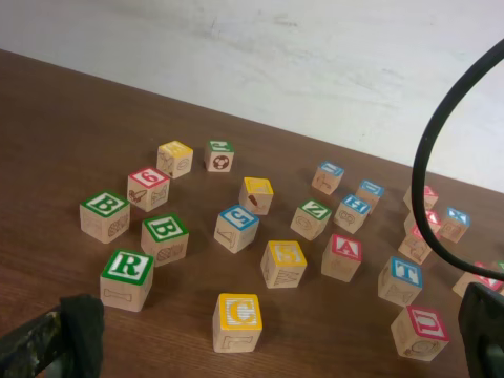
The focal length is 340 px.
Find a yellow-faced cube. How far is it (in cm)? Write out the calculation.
Position in the image: (236, 316)
Edge pixels: (237, 294), (237, 352)
Apparent span = 352 − 294 = 58 px
Real span ≈ 4.1 cm
Depth = focal length × real span / apparent span = 340 × 4.1 / 58 = 24.0 cm
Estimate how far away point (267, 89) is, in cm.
57.8
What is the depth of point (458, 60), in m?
0.523
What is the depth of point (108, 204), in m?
0.297
